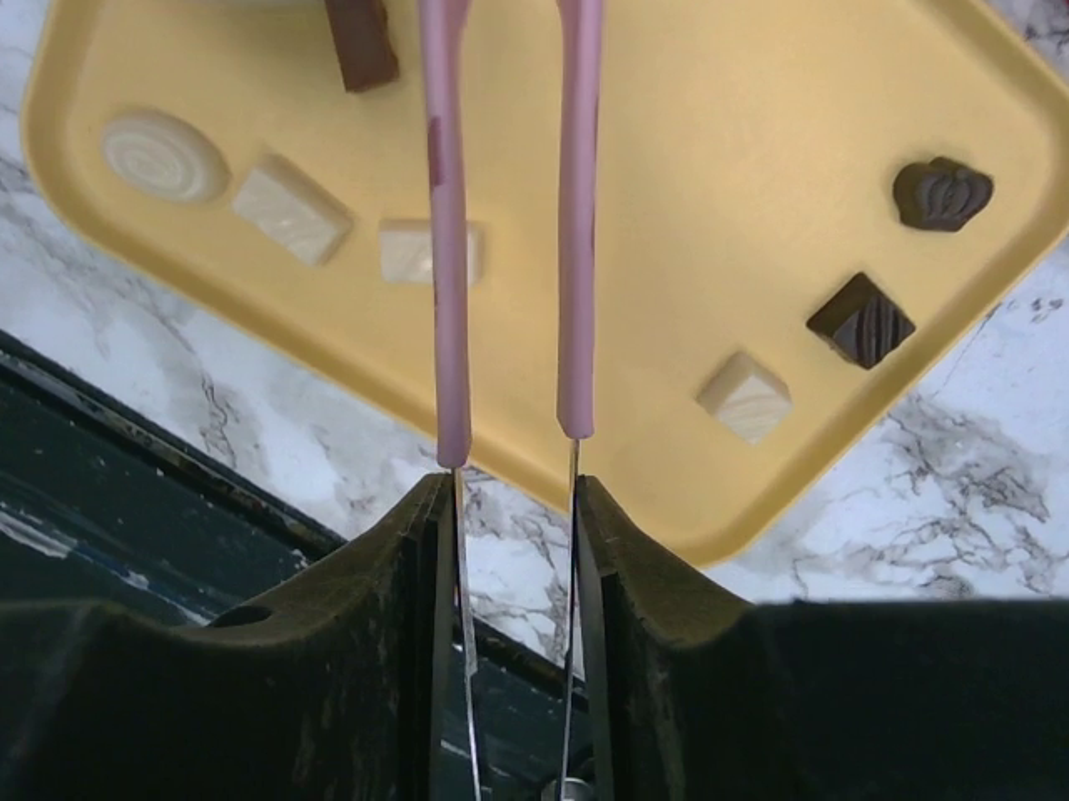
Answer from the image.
the block @ (744, 396) distance to camera (mm):
245
depth at the yellow tray (mm):
217
the block @ (744, 396) width (real) (mm):
30
